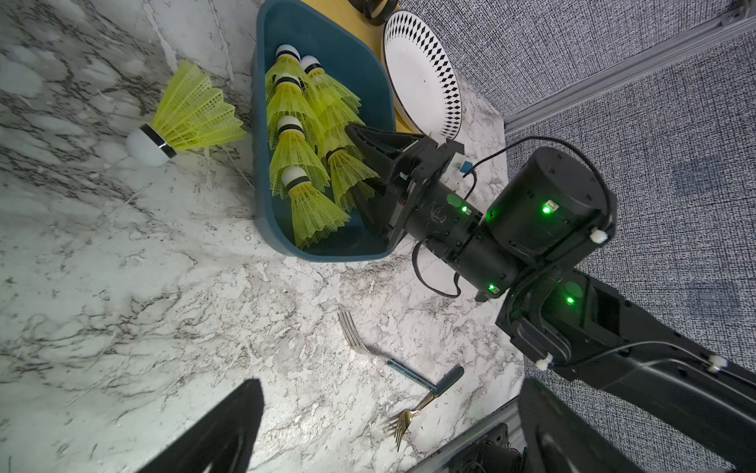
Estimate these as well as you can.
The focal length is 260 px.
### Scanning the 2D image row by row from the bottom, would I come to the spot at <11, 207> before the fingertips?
No.

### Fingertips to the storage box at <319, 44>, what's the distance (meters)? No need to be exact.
I estimate 0.34 metres.

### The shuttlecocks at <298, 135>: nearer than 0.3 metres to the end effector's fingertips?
Yes

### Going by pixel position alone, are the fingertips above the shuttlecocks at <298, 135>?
No.

